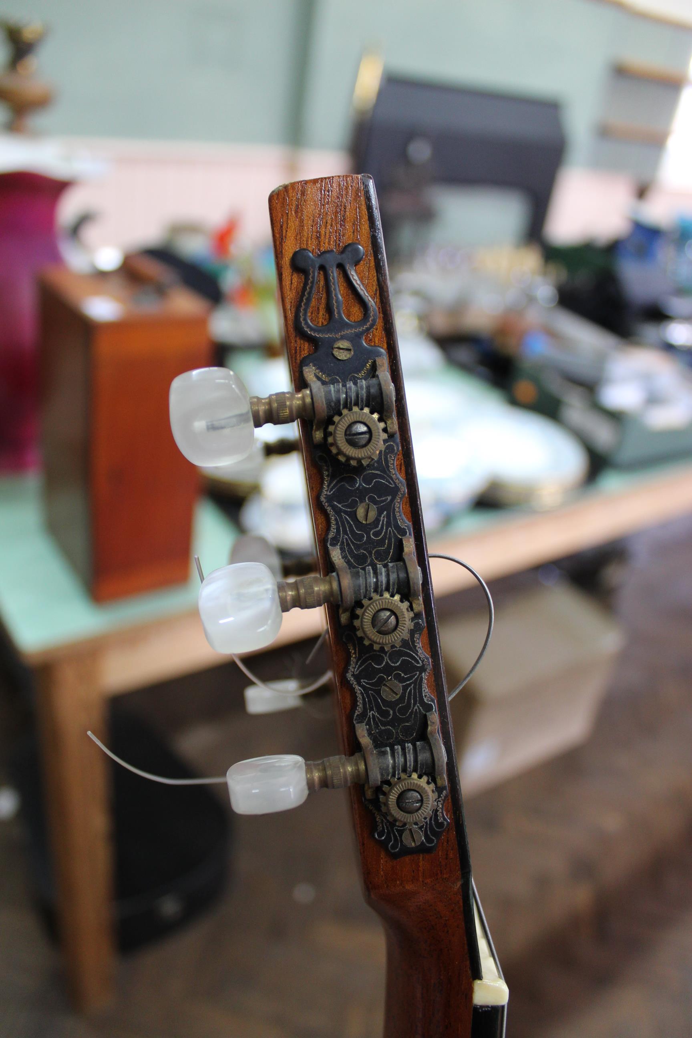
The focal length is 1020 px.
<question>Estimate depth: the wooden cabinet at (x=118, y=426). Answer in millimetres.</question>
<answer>Approximately 1341 millimetres</answer>
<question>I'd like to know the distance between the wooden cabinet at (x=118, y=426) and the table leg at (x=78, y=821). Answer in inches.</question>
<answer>Approximately 27.5 inches</answer>
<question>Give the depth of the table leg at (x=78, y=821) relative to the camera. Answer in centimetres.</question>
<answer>Approximately 165.1 centimetres</answer>
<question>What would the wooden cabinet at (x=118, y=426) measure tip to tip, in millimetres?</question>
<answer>Approximately 435 millimetres</answer>
